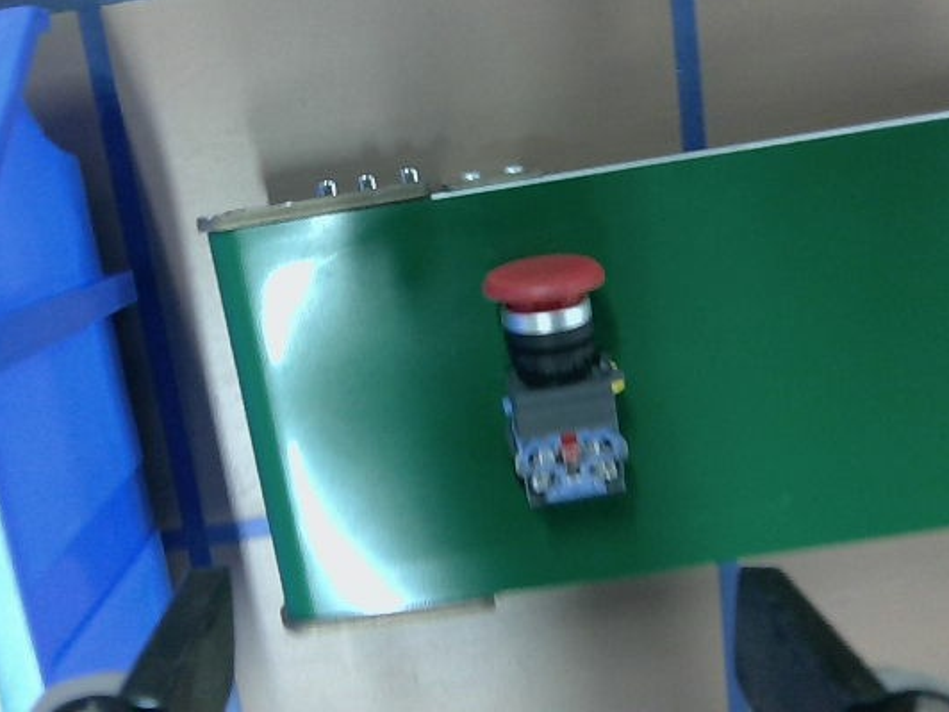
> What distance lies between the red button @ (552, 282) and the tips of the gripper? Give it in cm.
About 13.2 cm.
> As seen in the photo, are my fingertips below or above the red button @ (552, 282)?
Below.
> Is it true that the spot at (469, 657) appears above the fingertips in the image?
No.
